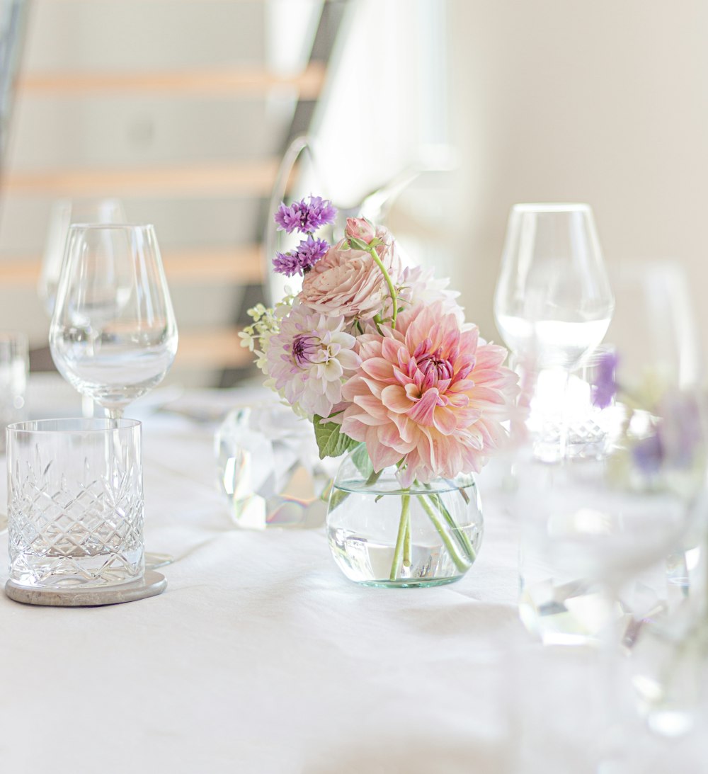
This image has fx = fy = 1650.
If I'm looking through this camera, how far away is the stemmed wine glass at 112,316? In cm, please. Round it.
114 centimeters.

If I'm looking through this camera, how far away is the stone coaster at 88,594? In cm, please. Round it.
95 centimeters.

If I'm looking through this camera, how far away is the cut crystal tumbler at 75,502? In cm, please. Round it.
96 centimeters.

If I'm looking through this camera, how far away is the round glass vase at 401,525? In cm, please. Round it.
98 centimeters.

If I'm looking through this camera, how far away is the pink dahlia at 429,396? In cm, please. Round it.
94 centimeters.

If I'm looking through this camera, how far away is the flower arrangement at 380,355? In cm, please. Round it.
96 centimeters.

